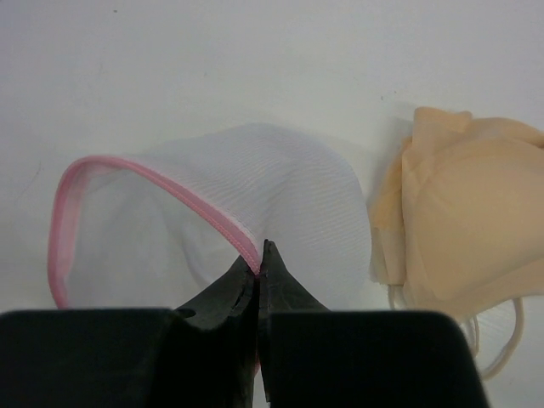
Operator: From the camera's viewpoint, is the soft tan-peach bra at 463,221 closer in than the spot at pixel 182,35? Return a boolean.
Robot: true
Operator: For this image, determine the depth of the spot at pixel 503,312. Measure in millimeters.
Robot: about 289 mm
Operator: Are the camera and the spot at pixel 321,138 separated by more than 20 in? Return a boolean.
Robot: false
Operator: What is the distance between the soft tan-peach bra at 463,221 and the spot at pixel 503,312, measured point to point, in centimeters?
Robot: about 9.9 cm
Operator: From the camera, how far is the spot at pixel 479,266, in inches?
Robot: about 10.3 in
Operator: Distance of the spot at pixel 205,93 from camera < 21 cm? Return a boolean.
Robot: false
